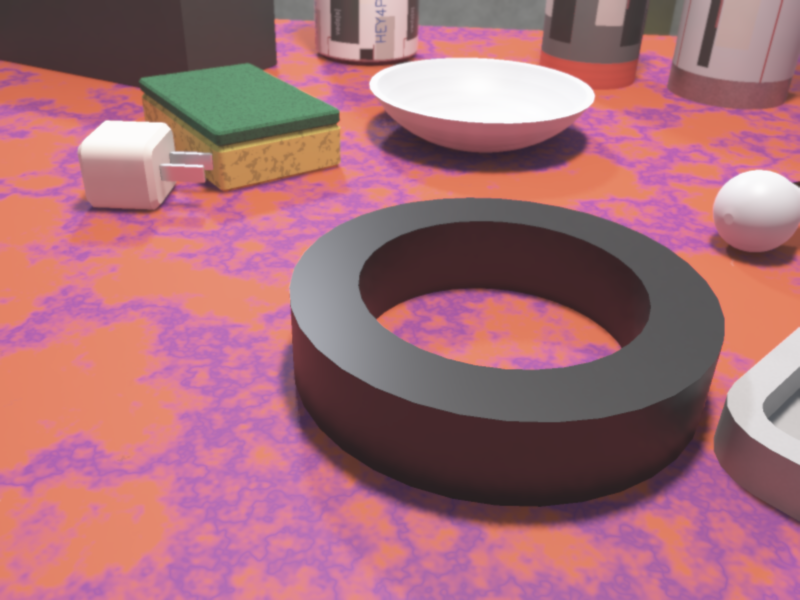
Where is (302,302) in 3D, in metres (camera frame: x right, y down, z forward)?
(-0.024, 0.001, 0.192)

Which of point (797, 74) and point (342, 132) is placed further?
point (797, 74)

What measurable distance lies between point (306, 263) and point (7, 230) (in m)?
0.132

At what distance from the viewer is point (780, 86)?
0.419 m

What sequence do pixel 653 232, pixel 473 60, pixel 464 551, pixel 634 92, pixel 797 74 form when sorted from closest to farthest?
pixel 464 551
pixel 653 232
pixel 473 60
pixel 634 92
pixel 797 74

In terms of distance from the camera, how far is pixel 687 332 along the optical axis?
0.607ft

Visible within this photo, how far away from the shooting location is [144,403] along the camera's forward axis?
19.4 cm

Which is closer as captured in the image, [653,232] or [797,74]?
[653,232]

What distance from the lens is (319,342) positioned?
0.177 metres

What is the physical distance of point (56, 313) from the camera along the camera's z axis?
22.8 cm

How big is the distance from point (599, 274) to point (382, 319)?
0.214 feet

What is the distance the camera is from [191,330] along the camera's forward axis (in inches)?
8.76

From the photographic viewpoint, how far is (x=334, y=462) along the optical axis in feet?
0.584

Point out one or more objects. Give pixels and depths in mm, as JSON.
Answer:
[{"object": "charger", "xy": [136, 165], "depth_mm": 278}]

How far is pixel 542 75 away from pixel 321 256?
22.7 cm

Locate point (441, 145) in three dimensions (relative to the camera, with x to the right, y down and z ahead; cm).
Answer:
(1.9, -7.1, 35.1)

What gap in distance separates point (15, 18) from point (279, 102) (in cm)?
21.9

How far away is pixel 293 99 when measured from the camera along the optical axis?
33.0 centimetres
